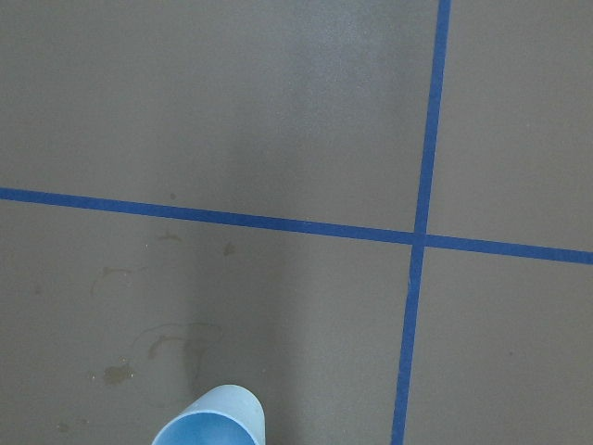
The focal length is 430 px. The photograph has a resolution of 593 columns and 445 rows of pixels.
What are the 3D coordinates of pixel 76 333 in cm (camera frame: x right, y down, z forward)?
(-18.5, 9.5, 36.0)

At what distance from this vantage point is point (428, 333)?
1.145ft

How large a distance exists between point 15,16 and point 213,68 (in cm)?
18.2

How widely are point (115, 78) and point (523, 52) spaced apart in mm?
344

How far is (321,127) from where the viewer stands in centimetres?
35.7

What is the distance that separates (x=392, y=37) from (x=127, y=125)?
0.773ft

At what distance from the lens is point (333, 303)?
352 millimetres

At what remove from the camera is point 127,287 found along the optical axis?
359 mm

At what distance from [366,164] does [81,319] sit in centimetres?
27.2

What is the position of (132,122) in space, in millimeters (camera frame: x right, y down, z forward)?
(-140, -83, 364)

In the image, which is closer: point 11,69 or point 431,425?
point 431,425

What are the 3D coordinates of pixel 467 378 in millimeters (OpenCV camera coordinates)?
(139, 128, 347)

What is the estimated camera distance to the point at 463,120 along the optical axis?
353 millimetres

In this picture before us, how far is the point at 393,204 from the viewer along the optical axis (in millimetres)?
353

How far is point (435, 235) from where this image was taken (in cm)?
35.1

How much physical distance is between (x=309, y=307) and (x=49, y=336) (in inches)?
8.68

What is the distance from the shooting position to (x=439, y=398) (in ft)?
1.139

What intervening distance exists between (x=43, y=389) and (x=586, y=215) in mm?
473

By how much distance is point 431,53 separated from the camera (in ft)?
1.168
